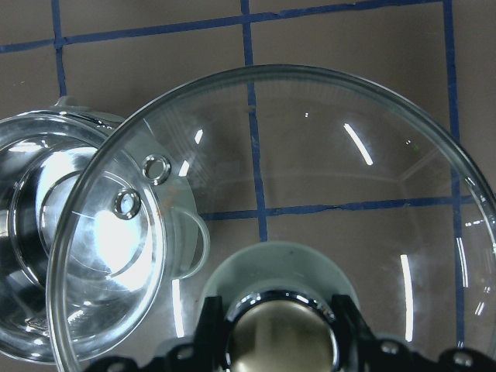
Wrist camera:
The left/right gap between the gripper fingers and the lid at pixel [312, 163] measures 2.5 in to the right.
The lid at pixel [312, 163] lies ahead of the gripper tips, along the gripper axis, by 11.3 in.
